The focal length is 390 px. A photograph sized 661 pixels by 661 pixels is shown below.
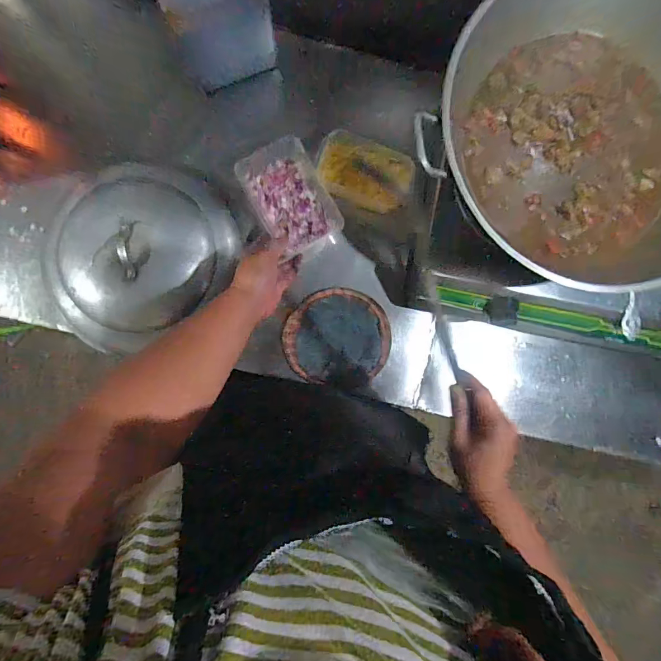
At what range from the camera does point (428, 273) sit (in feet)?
2.20

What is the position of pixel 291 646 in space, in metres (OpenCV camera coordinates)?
(-0.016, 0.126, 0.157)

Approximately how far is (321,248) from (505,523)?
0.48 m

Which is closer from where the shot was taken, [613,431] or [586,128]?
[586,128]

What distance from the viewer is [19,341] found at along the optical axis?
675 millimetres

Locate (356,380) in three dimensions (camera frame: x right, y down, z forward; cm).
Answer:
(4.5, 8.7, 68.7)

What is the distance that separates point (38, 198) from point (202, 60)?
356mm

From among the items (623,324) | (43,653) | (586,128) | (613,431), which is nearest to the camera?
(43,653)

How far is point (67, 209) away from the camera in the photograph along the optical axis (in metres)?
0.65

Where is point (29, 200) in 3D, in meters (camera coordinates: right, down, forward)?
(-0.502, -0.217, 0.658)

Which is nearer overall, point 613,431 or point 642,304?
point 642,304

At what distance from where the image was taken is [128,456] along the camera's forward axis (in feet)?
1.14

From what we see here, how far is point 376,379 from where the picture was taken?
69.1cm

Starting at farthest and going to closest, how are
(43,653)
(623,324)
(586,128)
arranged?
(623,324), (586,128), (43,653)

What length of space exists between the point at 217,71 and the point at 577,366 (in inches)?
31.50

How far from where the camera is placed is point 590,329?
0.66 metres

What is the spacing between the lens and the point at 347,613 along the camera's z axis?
0.17 meters

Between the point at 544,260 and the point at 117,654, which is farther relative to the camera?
the point at 544,260

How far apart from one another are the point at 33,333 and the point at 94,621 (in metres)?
0.69

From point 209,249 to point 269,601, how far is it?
21.57 inches

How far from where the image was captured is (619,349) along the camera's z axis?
68.8 cm

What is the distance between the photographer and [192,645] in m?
0.15

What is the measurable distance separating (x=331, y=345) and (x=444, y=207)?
0.29 metres
